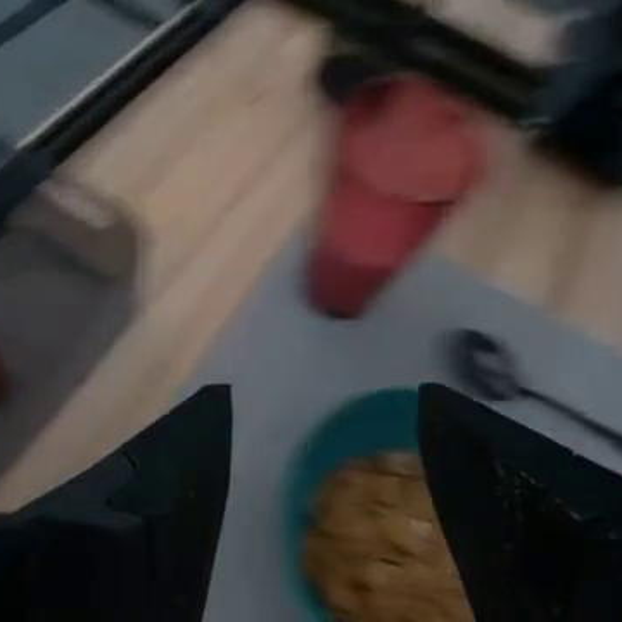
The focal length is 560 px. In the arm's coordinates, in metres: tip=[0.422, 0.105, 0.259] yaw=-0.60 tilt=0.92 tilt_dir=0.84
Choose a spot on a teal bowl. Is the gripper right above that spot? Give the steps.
Teal bowl: pixel (370, 425)
Spot straight below the gripper: (231, 579)
Error right in the picture ≈ 0.075 m
Error up in the picture ≈ 0.079 m
Picture right, in the arm's axes = (cos(yaw), sin(yaw)) = (cos(-0.60), sin(-0.60)) = (0.825, -0.565)
Picture up, in the arm's axes = (-sin(yaw), cos(yaw)) = (0.565, 0.825)
Move = error right · picture right + error up · picture up = 0.075 · (0.825, -0.565) + 0.079 · (0.565, 0.825) = (0.107, 0.023) m
Goal = tip + move = (0.422, 0.105) + (0.107, 0.023) = (0.529, 0.128) m
Distance to move = √(0.107² + 0.023²) = 0.109 m
Lined up (within 0.02 m)? 0.109 ≥ 0.02, so no
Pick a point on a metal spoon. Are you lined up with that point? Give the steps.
Metal spoon: pixel (484, 365)
Spot straight below the gripper: (231, 579)
Error right in the picture ≈ 0.180 m
Error up in the picture ≈ 0.148 m
Picture right, in the arm's axes = (cos(yaw), sin(yaw)) = (cos(-0.60), sin(-0.60)) = (0.825, -0.565)
Picture up, in the arm's axes = (-sin(yaw), cos(yaw)) = (0.565, 0.825)
Move = error right · picture right + error up · picture up = 0.180 · (0.825, -0.565) + 0.148 · (0.565, 0.825) = (0.232, 0.020) m
Goal = tip + move = (0.422, 0.105) + (0.232, 0.020) = (0.654, 0.125) m
Distance to move = √(0.232² + 0.020²) = 0.233 m
Lined up (within 0.02 m)? 0.233 ≥ 0.02, so no
